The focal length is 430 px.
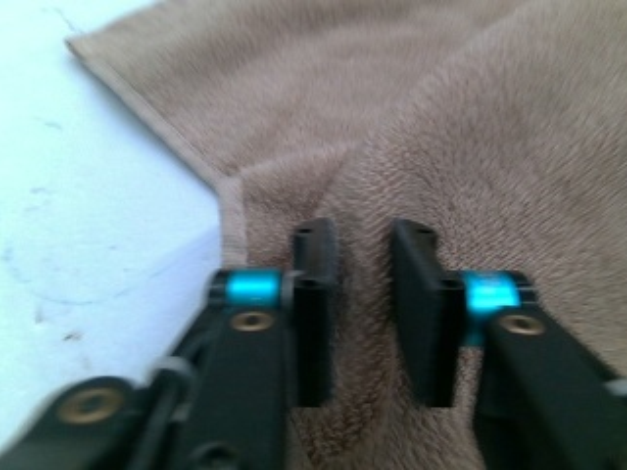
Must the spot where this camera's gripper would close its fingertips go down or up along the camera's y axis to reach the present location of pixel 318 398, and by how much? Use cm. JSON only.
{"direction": "down", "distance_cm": 2.4}

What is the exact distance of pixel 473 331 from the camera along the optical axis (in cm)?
7.7

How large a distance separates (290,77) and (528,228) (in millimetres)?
127

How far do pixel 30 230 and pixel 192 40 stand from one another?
11.3cm

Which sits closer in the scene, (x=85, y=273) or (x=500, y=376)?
(x=500, y=376)

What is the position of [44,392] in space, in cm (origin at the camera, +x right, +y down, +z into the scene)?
(-8.2, 4.8, 13.0)

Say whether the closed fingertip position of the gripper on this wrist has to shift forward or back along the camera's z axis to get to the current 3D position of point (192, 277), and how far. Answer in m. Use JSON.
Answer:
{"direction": "forward", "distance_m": 0.035}

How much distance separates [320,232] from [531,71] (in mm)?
98

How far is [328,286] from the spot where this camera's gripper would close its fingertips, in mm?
35

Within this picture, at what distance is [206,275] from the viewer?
0.489ft

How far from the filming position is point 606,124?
13.8 centimetres

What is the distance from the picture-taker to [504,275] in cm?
8.1

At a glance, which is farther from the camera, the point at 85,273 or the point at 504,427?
the point at 85,273

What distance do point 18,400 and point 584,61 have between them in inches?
8.38

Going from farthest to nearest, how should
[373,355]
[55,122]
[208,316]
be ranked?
1. [55,122]
2. [373,355]
3. [208,316]

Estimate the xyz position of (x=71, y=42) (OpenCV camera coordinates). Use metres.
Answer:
(-0.118, -0.094, 0.208)

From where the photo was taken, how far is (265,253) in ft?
0.42

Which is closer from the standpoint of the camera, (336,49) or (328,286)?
(328,286)

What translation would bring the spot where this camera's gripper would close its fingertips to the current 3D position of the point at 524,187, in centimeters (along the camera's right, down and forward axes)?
(5.4, -2.2, 1.7)

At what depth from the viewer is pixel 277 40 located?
213 mm

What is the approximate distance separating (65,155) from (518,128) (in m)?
0.17

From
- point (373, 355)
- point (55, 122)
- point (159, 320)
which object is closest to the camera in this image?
point (373, 355)

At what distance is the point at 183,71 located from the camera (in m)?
0.20

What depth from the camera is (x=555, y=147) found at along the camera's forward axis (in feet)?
0.44

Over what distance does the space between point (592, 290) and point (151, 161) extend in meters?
0.16

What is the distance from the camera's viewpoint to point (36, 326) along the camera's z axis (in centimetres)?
14.0

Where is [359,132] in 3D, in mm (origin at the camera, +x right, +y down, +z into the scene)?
(19, -43, 179)
